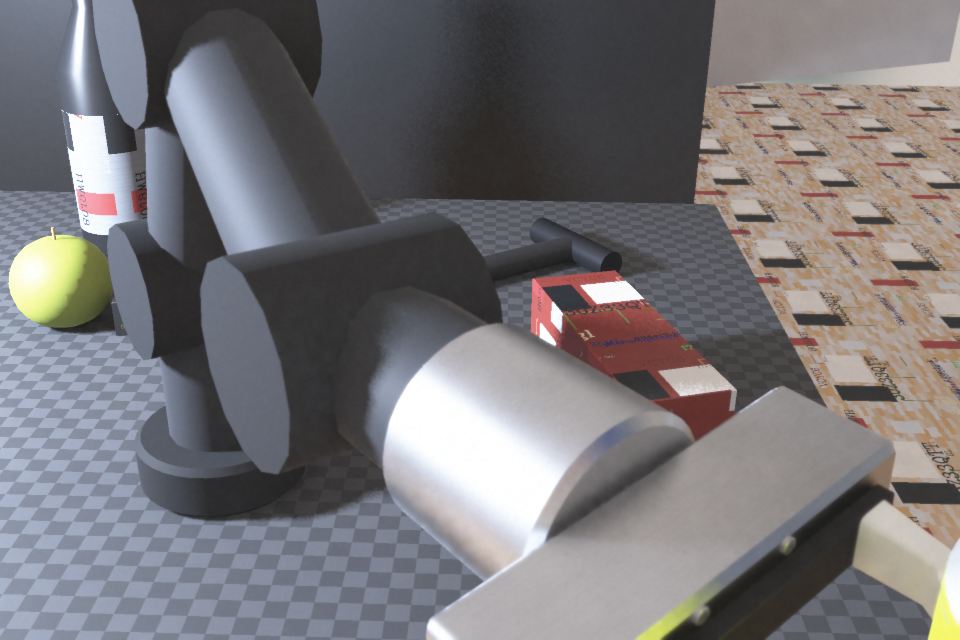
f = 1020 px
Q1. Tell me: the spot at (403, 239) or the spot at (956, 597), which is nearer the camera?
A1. spot at (956, 597)

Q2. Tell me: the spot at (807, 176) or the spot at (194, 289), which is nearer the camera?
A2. spot at (194, 289)

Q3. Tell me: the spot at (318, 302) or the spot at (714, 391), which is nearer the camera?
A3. spot at (318, 302)

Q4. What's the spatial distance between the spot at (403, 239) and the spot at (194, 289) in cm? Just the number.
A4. 23

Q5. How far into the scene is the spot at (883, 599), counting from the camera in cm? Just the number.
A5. 56

